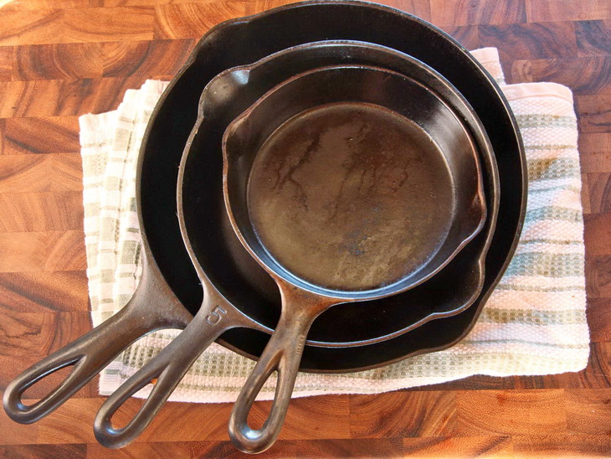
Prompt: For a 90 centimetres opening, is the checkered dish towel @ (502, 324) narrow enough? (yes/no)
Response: Yes

